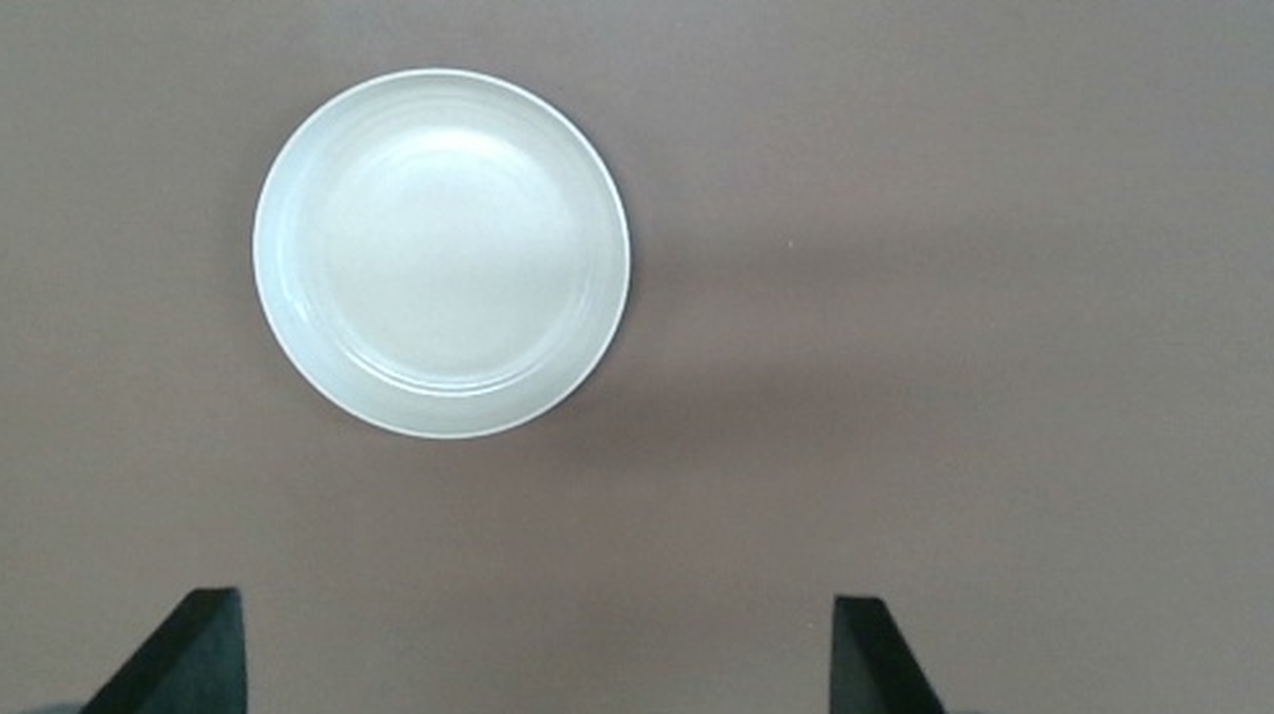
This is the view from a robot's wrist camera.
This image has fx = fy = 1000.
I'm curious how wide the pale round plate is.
19.8 centimeters
